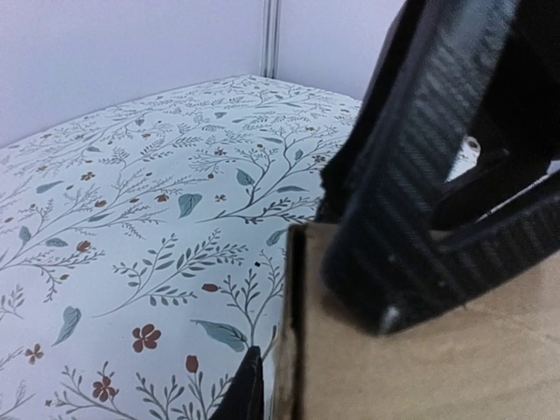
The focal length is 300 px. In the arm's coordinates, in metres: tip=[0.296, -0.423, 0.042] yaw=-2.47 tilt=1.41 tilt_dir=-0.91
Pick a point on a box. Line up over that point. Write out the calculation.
Box: at (426, 376)
Where the gripper would land: (271, 398)
Gap right in the image ≈ 0.015 m
Gap up in the image ≈ -0.034 m (measured in the arm's xy plane; from this camera angle, the point appears above the landing spot)
Image right, in the arm's axes = (cos(yaw), sin(yaw)) = (cos(-2.47), sin(-2.47)) = (-0.783, -0.622)
Image up, in the arm's axes = (-sin(yaw), cos(yaw)) = (0.622, -0.783)
Move = gap right * image right + gap up * image up = 0.015 * (-0.783, -0.622) + (-0.034) * (0.622, -0.783) = (-0.033, 0.017) m
Target = tip + move = (0.296, -0.423) + (-0.033, 0.017) = (0.263, -0.406) m
Length of the move = sqrt((-0.033)^2 + 0.017^2) = 0.037 m
Lined up to begin with (within 0.02 m)? 0.037 >= 0.02, so no
